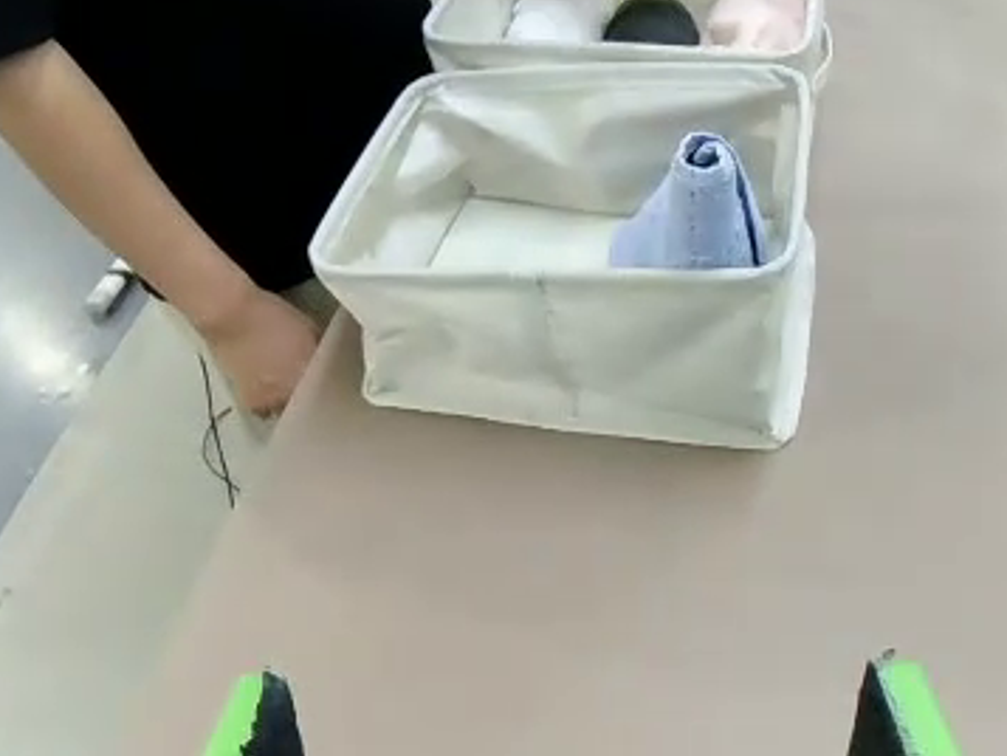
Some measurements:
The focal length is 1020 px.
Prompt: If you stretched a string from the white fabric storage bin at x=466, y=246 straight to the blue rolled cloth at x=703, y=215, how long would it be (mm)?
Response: 283 mm

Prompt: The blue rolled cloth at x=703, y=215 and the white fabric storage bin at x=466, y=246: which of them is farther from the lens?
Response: the white fabric storage bin

